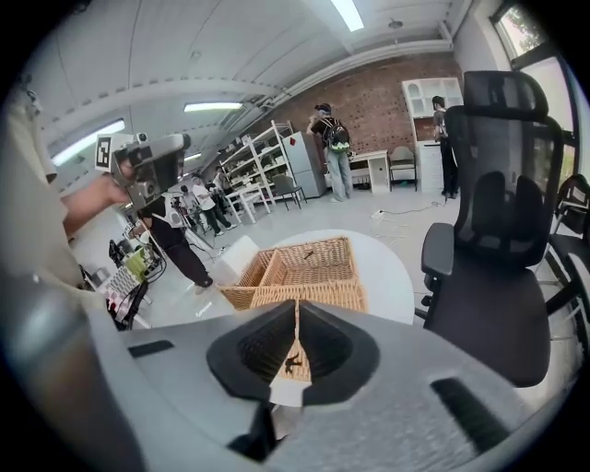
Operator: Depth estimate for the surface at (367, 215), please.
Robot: 6.2 ft
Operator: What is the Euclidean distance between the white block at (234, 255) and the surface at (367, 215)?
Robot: 6.6 ft
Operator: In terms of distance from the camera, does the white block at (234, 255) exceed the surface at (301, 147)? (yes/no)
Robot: No
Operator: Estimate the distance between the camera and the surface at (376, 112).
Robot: 6.6 ft
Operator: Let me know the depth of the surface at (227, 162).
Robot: 15.1 ft
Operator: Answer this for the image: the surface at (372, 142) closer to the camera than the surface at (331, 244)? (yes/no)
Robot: No
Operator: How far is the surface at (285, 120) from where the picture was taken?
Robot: 10.3 ft
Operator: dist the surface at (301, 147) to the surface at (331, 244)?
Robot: 10.1 ft
